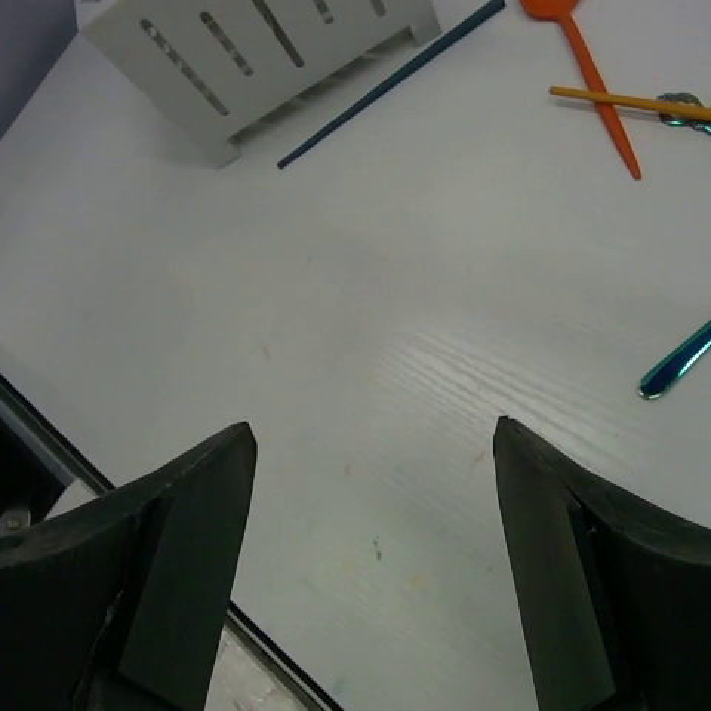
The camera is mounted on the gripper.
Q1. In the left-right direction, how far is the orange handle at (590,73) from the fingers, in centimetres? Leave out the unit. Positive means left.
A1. -12.0

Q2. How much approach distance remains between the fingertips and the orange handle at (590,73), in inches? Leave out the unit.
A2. 10.2

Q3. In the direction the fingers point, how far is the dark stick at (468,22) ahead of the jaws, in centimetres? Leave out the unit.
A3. 33.9

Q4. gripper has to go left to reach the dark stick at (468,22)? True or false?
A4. false

